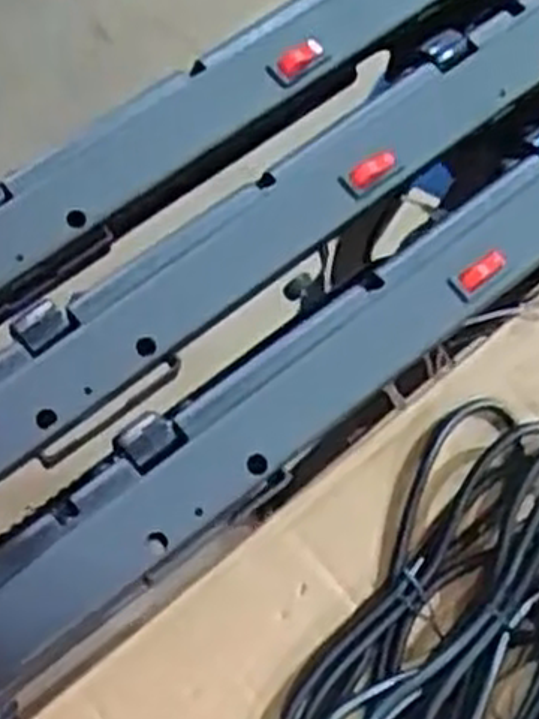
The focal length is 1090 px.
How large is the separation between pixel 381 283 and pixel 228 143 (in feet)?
0.30

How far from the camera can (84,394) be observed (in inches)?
17.01

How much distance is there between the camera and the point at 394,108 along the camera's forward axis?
50.2 centimetres

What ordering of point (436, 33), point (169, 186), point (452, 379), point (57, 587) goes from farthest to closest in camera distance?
point (452, 379) → point (436, 33) → point (169, 186) → point (57, 587)

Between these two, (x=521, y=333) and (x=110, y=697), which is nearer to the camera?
(x=110, y=697)

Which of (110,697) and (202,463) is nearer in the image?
(202,463)

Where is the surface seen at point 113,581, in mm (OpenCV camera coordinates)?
(-60, 85, 409)

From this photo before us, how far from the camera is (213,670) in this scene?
525 millimetres

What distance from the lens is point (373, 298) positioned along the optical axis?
460 mm

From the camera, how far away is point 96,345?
17.40 inches

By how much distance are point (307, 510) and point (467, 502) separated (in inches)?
3.32

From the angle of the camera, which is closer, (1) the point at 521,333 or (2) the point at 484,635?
(2) the point at 484,635

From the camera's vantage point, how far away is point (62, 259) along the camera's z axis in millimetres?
466

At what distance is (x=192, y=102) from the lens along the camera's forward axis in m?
0.49

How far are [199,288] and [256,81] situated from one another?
0.11 m

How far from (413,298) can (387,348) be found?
0.086 ft

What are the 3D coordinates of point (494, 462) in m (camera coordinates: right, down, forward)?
(0.117, 0.054, 0.574)

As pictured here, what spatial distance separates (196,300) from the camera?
0.45 m

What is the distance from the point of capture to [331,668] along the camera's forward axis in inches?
20.82

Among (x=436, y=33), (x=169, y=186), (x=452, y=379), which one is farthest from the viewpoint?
(x=452, y=379)

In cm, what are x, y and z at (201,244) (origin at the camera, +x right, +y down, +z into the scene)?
(-2.9, -4.9, 46.7)

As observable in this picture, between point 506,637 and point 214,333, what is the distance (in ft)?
0.71

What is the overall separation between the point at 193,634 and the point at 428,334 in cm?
19.3
